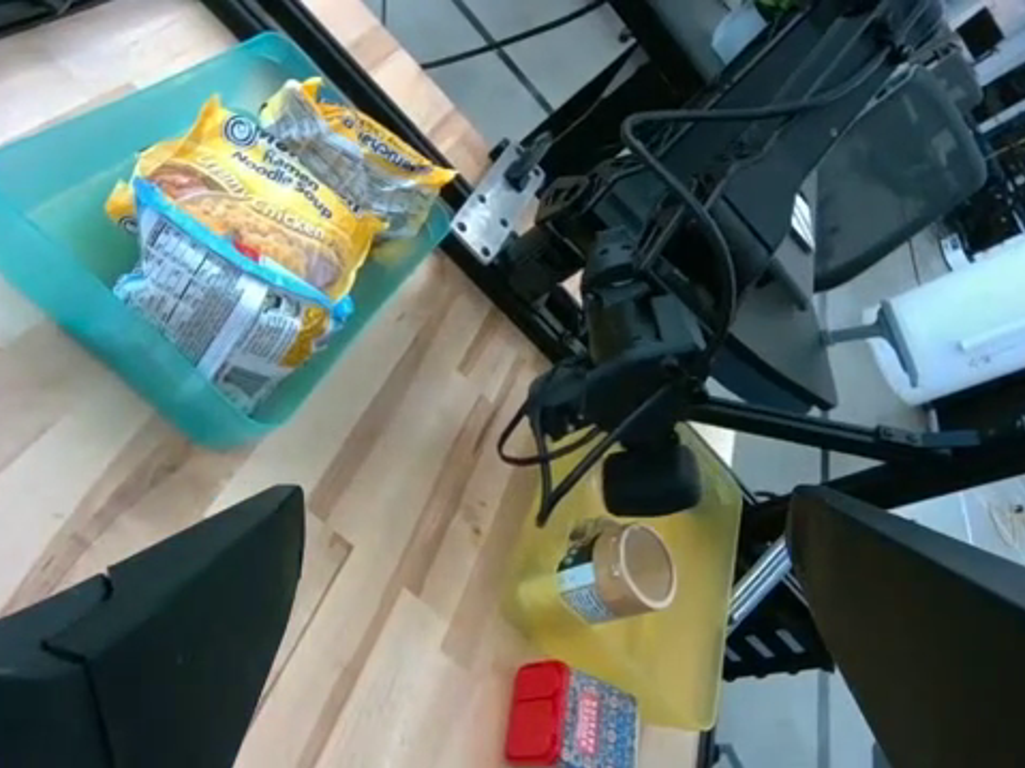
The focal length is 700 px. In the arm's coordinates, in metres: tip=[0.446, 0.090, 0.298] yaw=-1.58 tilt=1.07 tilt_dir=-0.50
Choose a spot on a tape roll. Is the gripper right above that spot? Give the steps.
Tape roll: at (623, 567)
Where the gripper would land: (71, 702)
Offset right in the picture: about 0.270 m
Offset up in the picture: about 0.090 m
Picture right, in the arm's axes = (cos(yaw), sin(yaw)) = (cos(-1.58), sin(-1.58)) = (-0.009, -1.000)
Picture up, in the arm's axes = (-sin(yaw), cos(yaw)) = (1.000, -0.009)
Move = offset right * picture right + offset up * picture up = 0.270 * (-0.009, -1.000) + 0.090 * (1.000, -0.009) = (0.088, -0.271) m
Target = tip + move = (0.446, 0.090) + (0.088, -0.271) = (0.534, -0.181) m
Length of the move = sqrt(0.088^2 + (-0.271)^2) = 0.285 m
Lined up (within 0.02 m)? 0.285 >= 0.02, so no
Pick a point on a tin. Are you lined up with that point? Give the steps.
Tin: at (574, 713)
Where the gripper would land: (71, 702)
Offset right in the picture: about 0.287 m
Offset up in the picture: about 0.013 m
Picture right, in the arm's axes = (cos(yaw), sin(yaw)) = (cos(-1.58), sin(-1.58)) = (-0.009, -1.000)
Picture up, in the arm's axes = (-sin(yaw), cos(yaw)) = (1.000, -0.009)
Move = offset right * picture right + offset up * picture up = 0.287 * (-0.009, -1.000) + 0.013 * (1.000, -0.009) = (0.010, -0.287) m
Target = tip + move = (0.446, 0.090) + (0.010, -0.287) = (0.456, -0.197) m
Length of the move = sqrt(0.010^2 + (-0.287)^2) = 0.287 m
Lined up (within 0.02 m)? 0.287 >= 0.02, so no
